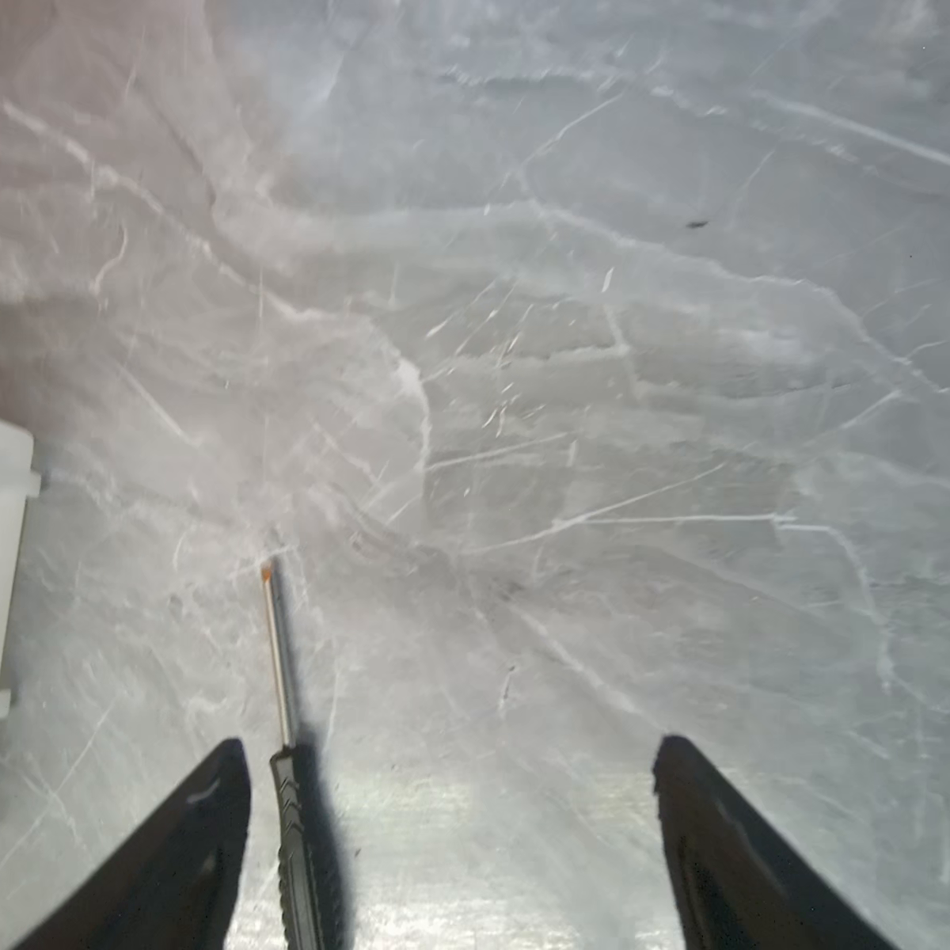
Q1. Should the jaws be shifted right to match up with the screwdriver? Return JSON.
A1. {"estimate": false}

Q2. I need the approach-axis distance from the fingertips to the screwdriver. Answer in millimetres. Return JSON.
A2. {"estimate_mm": 51}

Q3. Which vertical way does the arm shift, in its camera's picture, to aim straight at the screwdriver? Return JSON.
A3. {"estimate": "down"}

